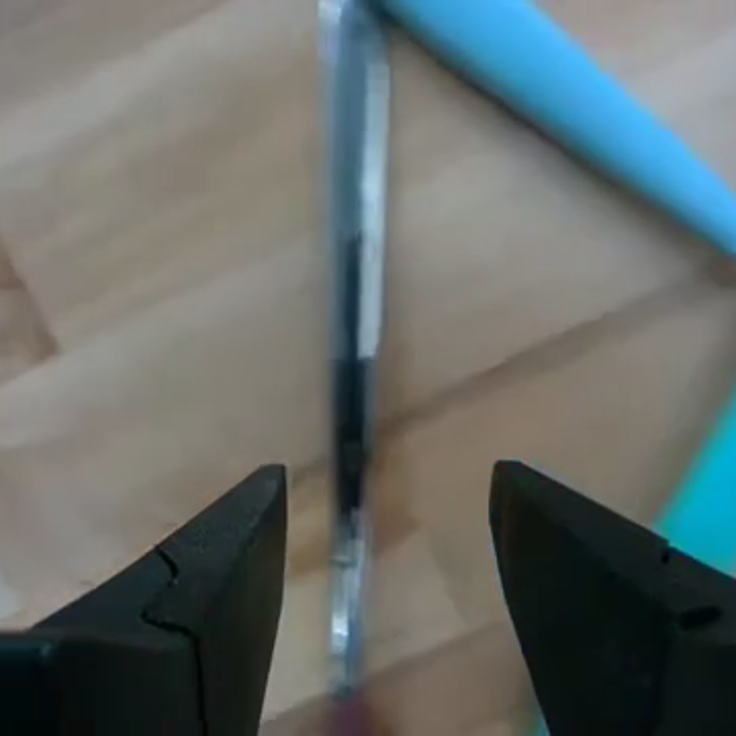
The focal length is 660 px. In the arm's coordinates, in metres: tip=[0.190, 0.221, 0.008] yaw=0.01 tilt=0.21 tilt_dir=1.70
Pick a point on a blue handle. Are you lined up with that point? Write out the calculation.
Blue handle: pixel (499, 41)
Going straight down, the gripper lands at: (385, 455)
Offset right in the picture ≈ 0.019 m
Offset up in the picture ≈ 0.075 m
Picture right, in the arm's axes = (cos(yaw), sin(yaw)) = (cos(0.01), sin(0.01)) = (1.000, 0.010)
Picture up, in the arm's axes = (-sin(yaw), cos(yaw)) = (-0.010, 1.000)
Move = offset right × picture right + offset up × picture up = 0.019 × (1.000, 0.010) + 0.075 × (-0.010, 1.000) = (0.018, 0.075) m
Goal = tip + move = (0.190, 0.221) + (0.018, 0.075) = (0.208, 0.296) m
Distance to move = √(0.018² + 0.075²) = 0.077 m
Lined up (within 0.02 m)? 0.077 ≥ 0.02, so no
